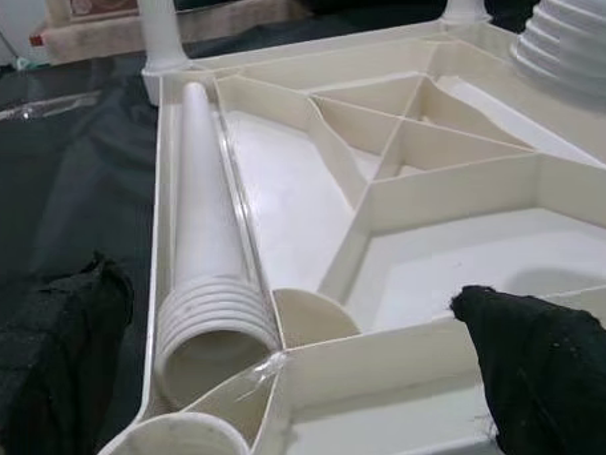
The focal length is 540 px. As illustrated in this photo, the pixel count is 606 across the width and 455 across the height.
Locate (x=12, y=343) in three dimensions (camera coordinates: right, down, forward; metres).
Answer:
(-0.038, 0.015, 0.068)

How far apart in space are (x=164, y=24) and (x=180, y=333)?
16.80 inches

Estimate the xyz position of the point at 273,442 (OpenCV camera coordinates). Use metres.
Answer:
(-0.010, 0.073, 0.186)

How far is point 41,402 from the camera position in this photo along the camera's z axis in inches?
2.57

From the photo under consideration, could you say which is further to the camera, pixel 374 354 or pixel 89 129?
pixel 89 129

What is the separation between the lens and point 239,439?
17.5 centimetres

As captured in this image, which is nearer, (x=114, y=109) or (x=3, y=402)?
(x=3, y=402)

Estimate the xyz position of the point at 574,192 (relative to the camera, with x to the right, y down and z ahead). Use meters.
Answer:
(0.153, -0.020, 0.317)

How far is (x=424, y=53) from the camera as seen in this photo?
560 mm

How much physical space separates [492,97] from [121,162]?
1.053ft

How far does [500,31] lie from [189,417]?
0.513 m

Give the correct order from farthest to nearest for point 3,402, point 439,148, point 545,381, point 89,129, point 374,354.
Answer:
point 89,129 → point 439,148 → point 374,354 → point 545,381 → point 3,402

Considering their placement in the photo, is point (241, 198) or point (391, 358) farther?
point (241, 198)

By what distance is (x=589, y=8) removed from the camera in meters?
0.189

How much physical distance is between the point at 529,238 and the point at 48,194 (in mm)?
342

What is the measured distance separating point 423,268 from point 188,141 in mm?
205

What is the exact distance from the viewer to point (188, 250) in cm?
26.4

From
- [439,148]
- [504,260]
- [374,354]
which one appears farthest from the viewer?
[439,148]

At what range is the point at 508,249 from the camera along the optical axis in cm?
30.2

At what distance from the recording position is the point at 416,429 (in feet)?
0.637

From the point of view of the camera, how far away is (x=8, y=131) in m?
0.546

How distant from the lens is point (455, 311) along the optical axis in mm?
108

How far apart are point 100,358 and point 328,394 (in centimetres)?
13.7
